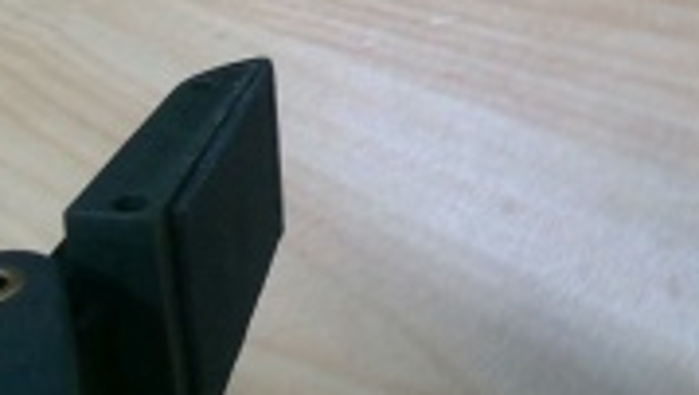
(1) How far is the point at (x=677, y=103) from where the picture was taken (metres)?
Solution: 0.147 m.
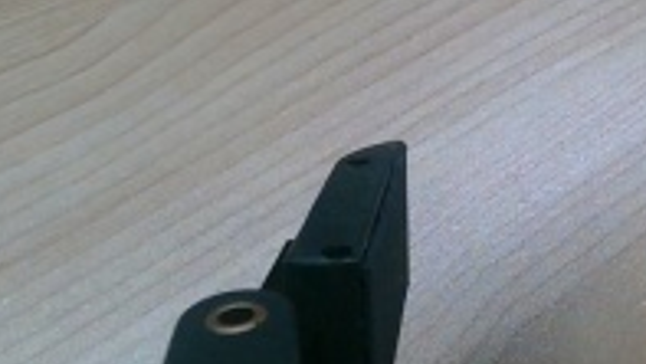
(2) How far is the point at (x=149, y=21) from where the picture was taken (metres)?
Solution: 0.183 m.
